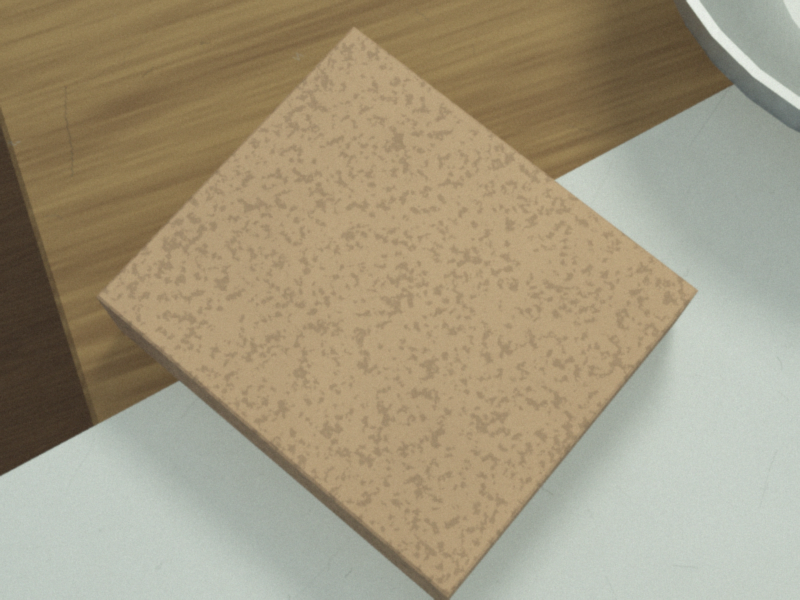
Q: Checking: how far is the box at (397, 310) from my camera right now in m? Just the number.
A: 0.378
Q: Depth to the point at (27, 520), please. I need it in m. Just the number.
A: 0.397
Q: Between the point at (27, 520) and the point at (395, 525), how far is it in m? Just the number.
A: 0.114
Q: Could you check if the point at (588, 341) is closer to the camera than 0.93m? (Y/N)
A: Y
Q: If I drew a straight line from the point at (446, 18) to the box at (397, 310), how long would it be in m? Just the number.
A: 0.118
Q: what is distance of the point at (446, 18) to the camera
I need it in m. Just the number.
A: 0.446
